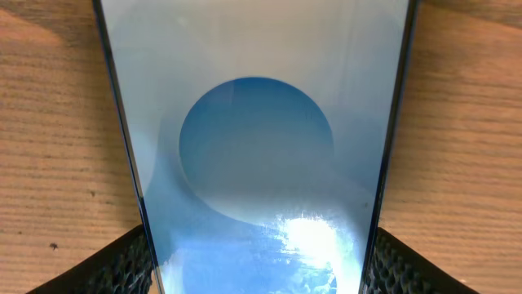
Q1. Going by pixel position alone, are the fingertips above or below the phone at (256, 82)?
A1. Below

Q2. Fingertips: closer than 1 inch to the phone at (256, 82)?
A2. No

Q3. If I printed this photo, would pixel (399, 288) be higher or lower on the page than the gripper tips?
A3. Lower

